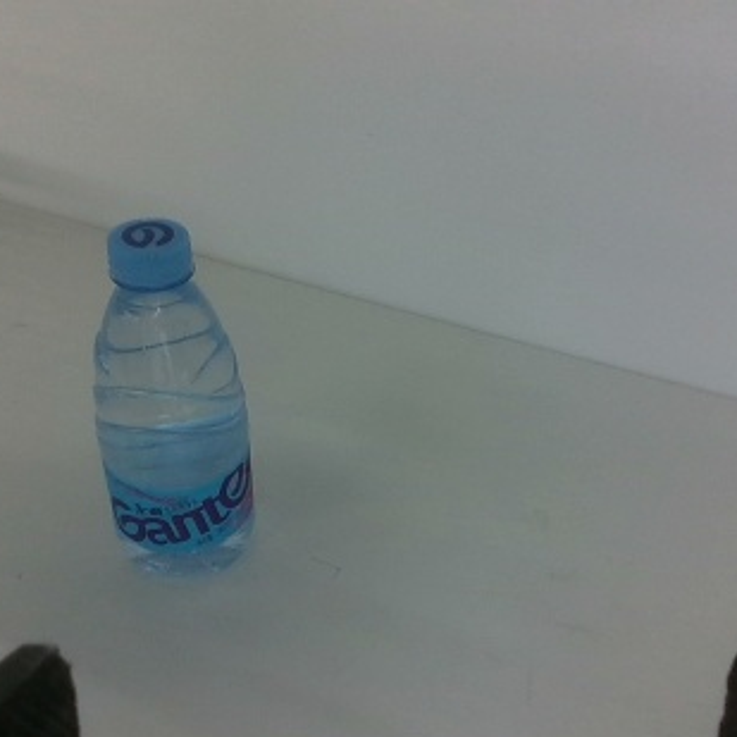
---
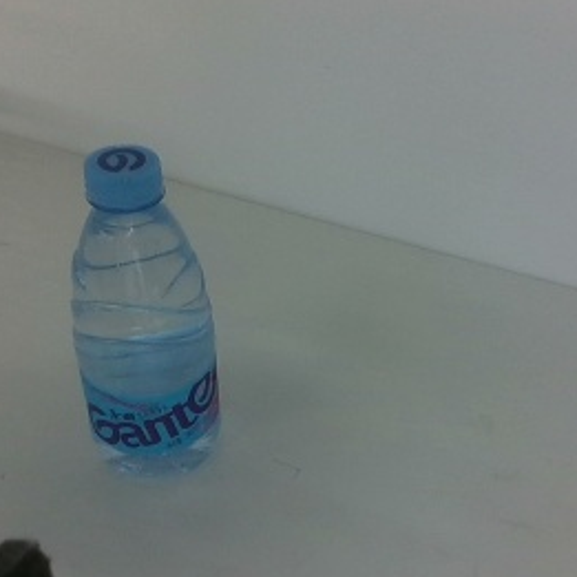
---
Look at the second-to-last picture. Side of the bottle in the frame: left.
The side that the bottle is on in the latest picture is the left.
